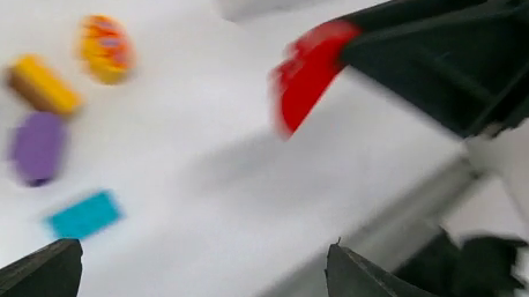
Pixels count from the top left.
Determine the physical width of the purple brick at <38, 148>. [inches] 1.6 inches
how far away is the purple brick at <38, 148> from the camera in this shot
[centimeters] 39.4 centimeters
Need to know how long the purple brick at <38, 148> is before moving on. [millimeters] 67 millimeters
